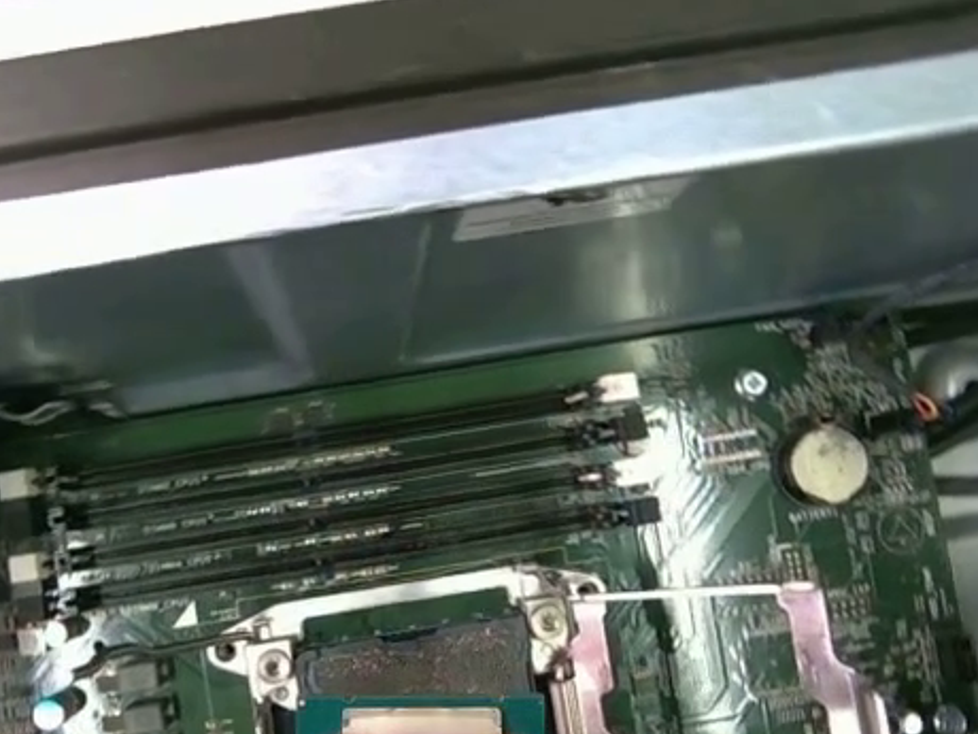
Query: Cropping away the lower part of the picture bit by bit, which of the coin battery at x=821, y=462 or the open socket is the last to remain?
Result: the coin battery
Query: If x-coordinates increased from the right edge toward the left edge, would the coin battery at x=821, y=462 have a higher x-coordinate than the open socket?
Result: no
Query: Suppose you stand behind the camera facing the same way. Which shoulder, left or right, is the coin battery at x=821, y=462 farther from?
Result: left
